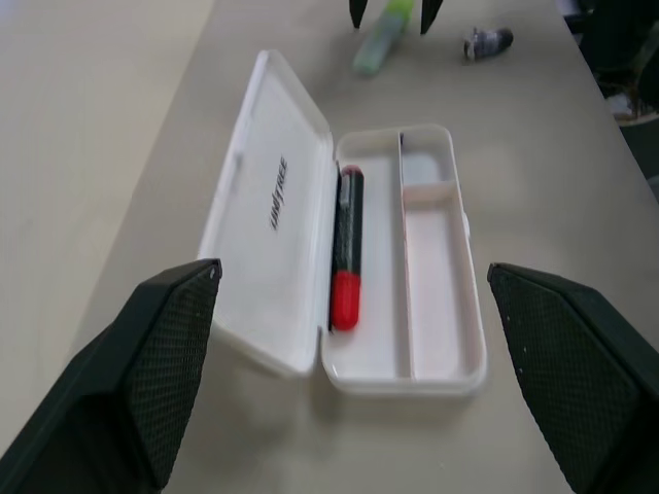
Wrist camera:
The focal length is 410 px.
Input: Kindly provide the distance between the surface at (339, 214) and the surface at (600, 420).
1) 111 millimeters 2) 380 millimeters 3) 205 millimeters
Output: 3
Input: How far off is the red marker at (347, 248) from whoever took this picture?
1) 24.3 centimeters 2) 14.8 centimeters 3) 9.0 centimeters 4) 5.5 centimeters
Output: 1
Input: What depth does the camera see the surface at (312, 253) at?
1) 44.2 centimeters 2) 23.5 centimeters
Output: 2
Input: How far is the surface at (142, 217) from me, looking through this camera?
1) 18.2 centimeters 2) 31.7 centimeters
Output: 2
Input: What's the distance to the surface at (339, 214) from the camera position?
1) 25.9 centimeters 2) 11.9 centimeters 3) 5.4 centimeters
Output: 1
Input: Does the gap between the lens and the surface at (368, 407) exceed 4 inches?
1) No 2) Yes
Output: 2
